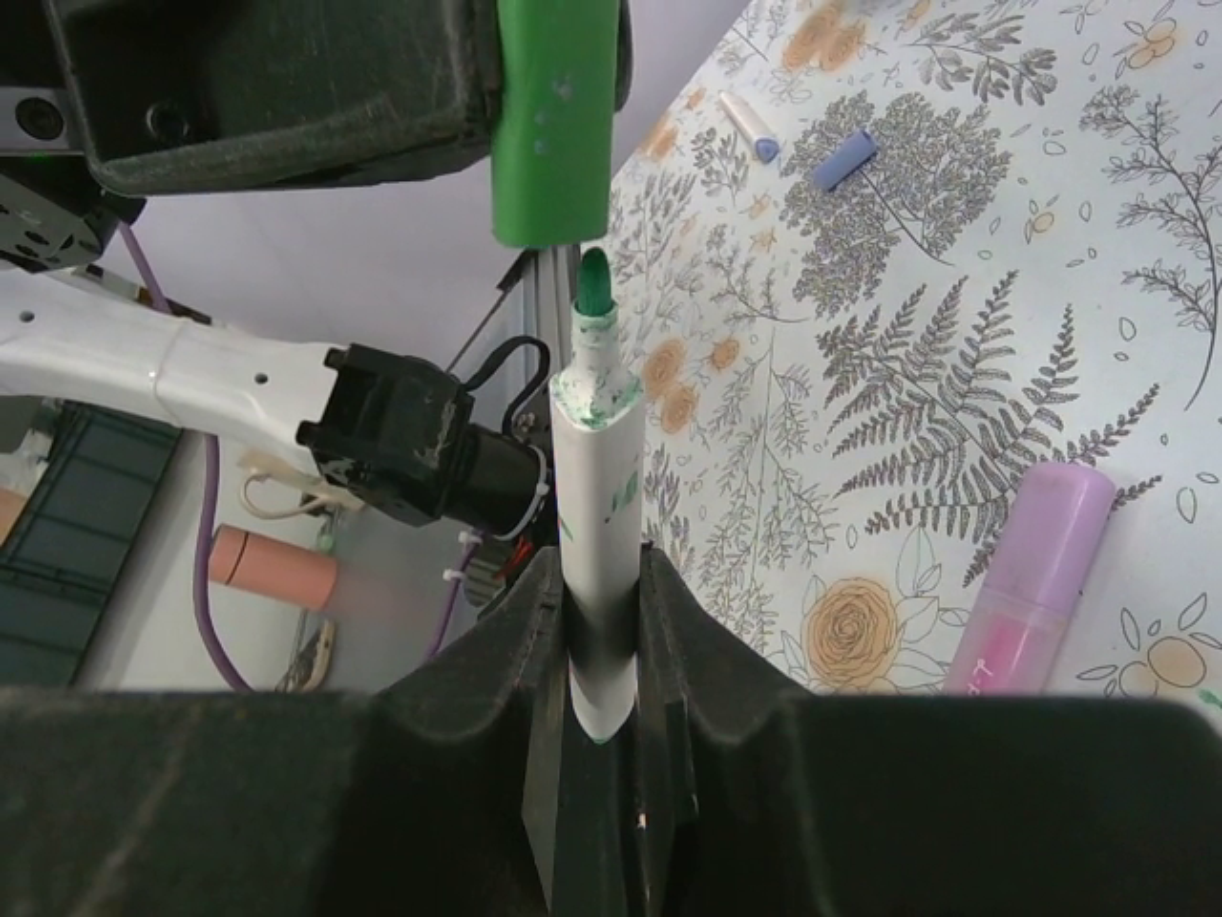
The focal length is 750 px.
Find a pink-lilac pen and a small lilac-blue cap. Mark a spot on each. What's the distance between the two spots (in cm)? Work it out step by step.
Pink-lilac pen: pixel (1051, 539), depth ≈ 20.1 cm
Small lilac-blue cap: pixel (860, 148), depth ≈ 35.2 cm
Offset in the image plane ≈ 17.0 cm
Depth offset = 35.2 − 20.1 = 15.1 cm
Total distance = √(offset in the image plane² + depth offset²) = √(17.0² + 15.1²) = 22.7 cm
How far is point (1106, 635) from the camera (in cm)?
19.7
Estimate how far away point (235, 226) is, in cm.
66.2
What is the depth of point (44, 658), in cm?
197.6
